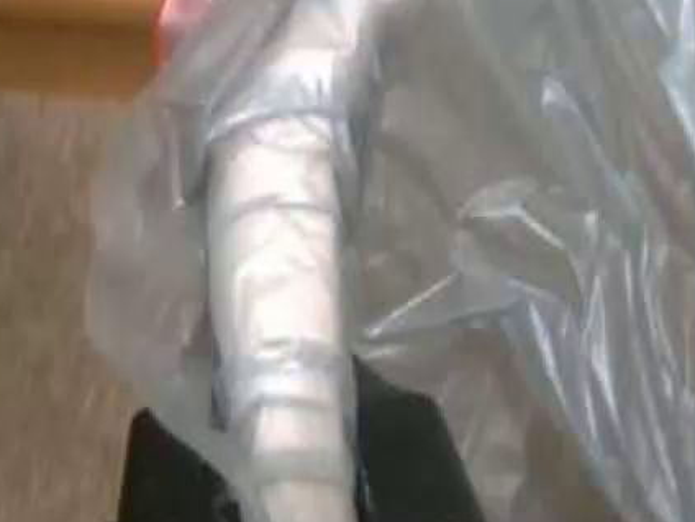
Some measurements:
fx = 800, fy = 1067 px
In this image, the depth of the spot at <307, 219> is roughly 132 millimeters.
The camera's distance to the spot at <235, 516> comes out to 111 millimeters.
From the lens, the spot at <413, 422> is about 124 millimeters away.
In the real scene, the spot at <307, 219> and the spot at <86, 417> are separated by 290 millimeters, point to point.
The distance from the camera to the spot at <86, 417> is 386 millimeters.
